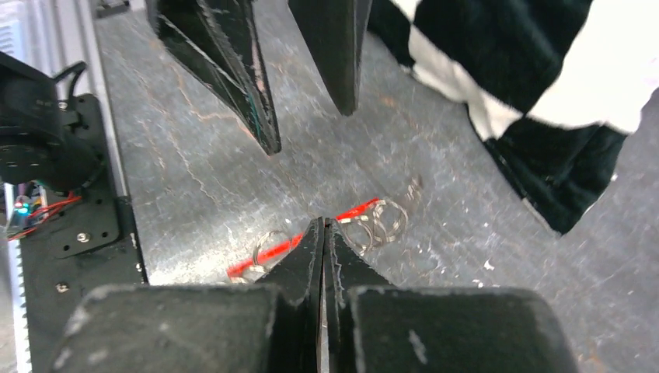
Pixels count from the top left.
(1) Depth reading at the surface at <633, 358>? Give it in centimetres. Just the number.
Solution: 34.1
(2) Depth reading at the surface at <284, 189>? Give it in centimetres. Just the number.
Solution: 39.2
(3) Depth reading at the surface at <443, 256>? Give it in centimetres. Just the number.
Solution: 37.1
